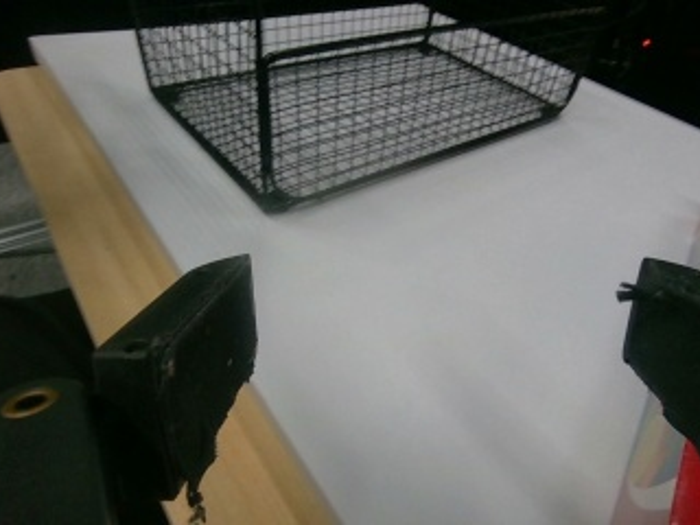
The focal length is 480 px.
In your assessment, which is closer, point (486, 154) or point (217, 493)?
point (217, 493)

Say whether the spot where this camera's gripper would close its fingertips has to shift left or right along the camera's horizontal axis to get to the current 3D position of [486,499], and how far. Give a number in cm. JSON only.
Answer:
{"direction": "right", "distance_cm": 3.4}

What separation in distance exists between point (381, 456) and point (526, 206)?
21.4 centimetres

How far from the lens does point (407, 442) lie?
19.8 cm

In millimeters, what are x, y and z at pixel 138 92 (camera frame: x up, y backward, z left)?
(142, -415, 176)

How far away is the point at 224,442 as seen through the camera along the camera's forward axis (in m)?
0.21

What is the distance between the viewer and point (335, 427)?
0.662 feet

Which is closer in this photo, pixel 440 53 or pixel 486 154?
pixel 486 154

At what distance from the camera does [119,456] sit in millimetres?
66

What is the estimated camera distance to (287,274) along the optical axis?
26.8cm

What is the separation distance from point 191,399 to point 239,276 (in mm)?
24

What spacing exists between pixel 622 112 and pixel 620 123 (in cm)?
3.3

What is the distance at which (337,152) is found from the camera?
0.36 m

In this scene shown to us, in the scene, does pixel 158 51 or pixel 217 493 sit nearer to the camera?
pixel 217 493

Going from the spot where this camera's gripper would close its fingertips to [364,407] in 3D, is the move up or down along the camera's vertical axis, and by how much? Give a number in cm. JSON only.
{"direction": "down", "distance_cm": 5.7}

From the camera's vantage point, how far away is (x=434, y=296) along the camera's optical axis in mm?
261

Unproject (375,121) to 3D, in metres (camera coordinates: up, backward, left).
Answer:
(0.121, -0.406, -0.022)

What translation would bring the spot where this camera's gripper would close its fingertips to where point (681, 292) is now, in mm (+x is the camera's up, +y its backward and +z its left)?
(2, 38, -35)

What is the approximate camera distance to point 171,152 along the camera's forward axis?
35.2 cm

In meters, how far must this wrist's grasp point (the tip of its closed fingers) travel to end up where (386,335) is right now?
0.13

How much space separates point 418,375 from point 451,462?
0.142 feet

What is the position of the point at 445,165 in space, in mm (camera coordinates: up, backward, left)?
(76, -364, -74)

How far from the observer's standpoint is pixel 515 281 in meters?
0.27

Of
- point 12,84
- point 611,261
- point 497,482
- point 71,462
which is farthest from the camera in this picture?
point 12,84

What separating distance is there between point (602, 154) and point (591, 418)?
0.27 m

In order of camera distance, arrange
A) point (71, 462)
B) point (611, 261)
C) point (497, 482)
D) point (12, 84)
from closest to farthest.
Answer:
point (71, 462) → point (497, 482) → point (611, 261) → point (12, 84)

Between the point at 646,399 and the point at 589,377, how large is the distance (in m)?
0.03
